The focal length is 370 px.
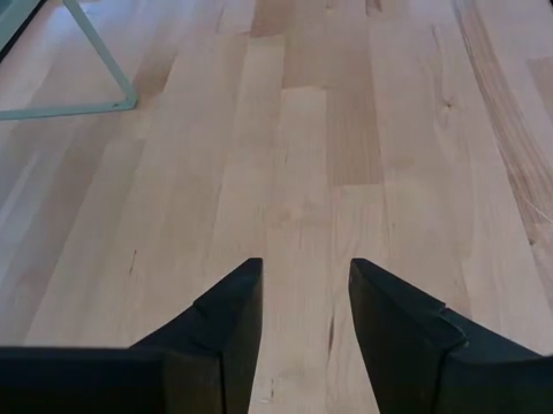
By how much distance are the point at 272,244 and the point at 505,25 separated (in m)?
0.340

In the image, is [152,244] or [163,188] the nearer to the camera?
[152,244]

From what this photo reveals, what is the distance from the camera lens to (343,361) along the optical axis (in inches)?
9.43

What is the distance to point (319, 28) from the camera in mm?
447

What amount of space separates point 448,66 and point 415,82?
0.039m

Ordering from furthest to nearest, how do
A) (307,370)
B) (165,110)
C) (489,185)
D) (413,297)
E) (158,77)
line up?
(158,77) → (165,110) → (489,185) → (307,370) → (413,297)

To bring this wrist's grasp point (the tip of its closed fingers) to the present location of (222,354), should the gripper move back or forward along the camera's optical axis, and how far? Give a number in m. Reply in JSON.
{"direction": "back", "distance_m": 0.052}

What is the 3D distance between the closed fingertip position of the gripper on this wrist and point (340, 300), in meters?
0.163

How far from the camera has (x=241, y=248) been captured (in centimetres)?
29.9

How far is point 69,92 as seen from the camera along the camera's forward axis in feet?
1.535

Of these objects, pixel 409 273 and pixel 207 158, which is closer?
pixel 409 273

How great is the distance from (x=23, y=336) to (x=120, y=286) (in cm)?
8.3

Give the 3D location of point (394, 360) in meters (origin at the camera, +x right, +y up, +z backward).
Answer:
(0.024, -0.031, -0.076)

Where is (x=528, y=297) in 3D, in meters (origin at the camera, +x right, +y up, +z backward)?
(0.164, -0.059, -0.242)

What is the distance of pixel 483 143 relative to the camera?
1.032ft

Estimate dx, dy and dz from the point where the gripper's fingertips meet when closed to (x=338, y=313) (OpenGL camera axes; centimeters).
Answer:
(3.4, -5.4, -14.8)

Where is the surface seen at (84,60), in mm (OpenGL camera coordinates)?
(-263, 201, -504)

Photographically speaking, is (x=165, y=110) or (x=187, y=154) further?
(x=165, y=110)

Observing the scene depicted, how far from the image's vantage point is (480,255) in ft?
0.861

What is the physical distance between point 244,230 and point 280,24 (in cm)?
29.4

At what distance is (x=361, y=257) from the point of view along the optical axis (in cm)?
27.7

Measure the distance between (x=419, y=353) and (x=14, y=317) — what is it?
341 mm

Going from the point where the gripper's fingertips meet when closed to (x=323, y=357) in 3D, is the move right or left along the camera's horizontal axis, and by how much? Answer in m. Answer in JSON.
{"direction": "right", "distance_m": 0.022}

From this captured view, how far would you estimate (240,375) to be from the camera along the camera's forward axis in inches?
2.84

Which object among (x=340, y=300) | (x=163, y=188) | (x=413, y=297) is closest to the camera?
(x=413, y=297)

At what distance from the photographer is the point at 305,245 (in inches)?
11.42

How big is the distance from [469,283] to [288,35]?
345 millimetres
